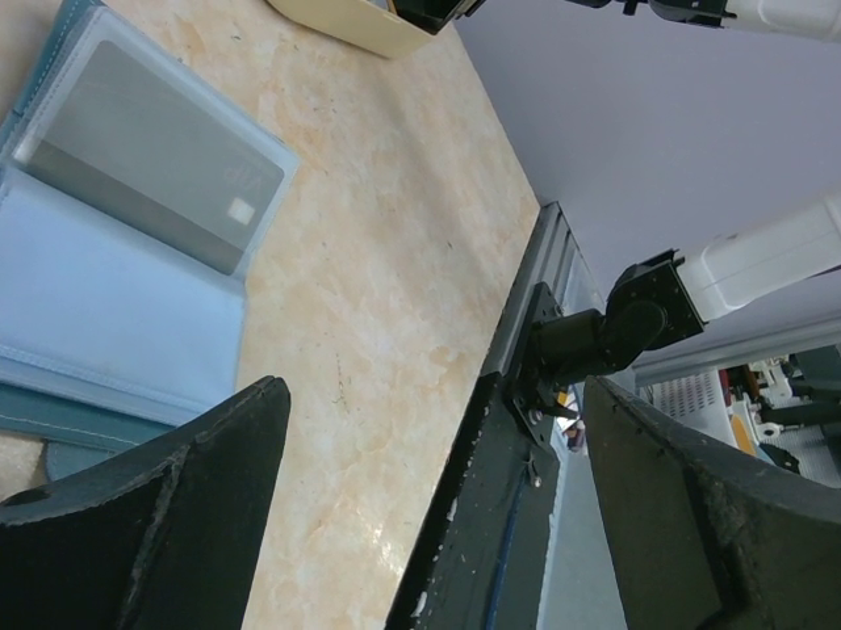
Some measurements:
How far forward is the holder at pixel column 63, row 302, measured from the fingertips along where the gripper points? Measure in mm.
37
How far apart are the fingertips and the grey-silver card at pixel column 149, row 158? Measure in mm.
145
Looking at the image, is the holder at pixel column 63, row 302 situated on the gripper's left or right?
left
